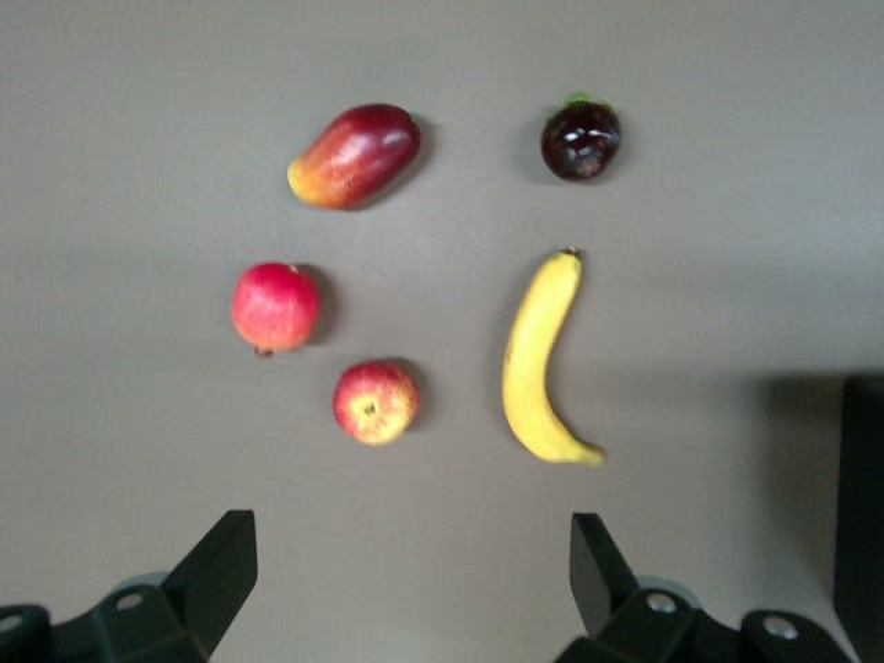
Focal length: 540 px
The banana is at a depth of 461 millimeters.
The red-yellow apple seen at (376, 404) is at a depth of 458 millimeters.
The banana lies to the gripper's right.
I need to move sideways to line up with the red-yellow apple seen at (376, 404), and the move is 50 millimeters to the left.
